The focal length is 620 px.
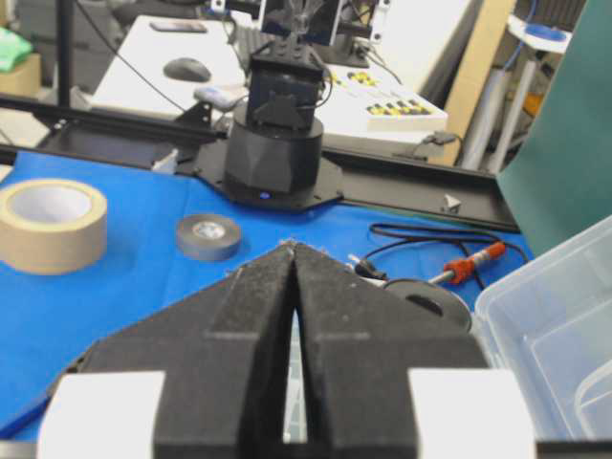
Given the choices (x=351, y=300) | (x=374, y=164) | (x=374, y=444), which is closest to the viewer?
(x=374, y=444)

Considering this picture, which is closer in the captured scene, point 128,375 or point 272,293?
point 128,375

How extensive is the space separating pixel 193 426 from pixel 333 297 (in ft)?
0.143

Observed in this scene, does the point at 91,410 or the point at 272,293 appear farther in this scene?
the point at 272,293

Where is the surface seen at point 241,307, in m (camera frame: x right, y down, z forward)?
(-0.011, 0.012, 0.109)

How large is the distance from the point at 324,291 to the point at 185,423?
0.155ft

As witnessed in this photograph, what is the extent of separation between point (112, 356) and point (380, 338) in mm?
38

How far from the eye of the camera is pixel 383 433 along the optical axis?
0.076 meters

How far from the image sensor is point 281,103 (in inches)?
27.97

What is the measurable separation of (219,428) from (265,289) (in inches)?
1.83

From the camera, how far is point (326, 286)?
12.1cm

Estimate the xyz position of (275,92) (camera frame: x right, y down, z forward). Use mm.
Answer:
(-30, -166, 704)

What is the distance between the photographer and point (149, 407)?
77 millimetres

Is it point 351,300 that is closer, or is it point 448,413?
point 448,413

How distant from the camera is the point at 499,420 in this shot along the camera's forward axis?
0.249ft

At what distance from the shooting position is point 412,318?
0.101 m

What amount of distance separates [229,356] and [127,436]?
18 millimetres

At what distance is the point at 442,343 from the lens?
0.292 feet

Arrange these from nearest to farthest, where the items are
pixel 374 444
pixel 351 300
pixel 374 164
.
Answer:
1. pixel 374 444
2. pixel 351 300
3. pixel 374 164

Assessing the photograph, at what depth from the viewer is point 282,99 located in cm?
70.6

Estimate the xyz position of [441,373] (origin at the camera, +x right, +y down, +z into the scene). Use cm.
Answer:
(1.8, 1.7, 8.0)

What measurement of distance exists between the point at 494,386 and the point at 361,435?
1.8 cm

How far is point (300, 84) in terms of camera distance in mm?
694
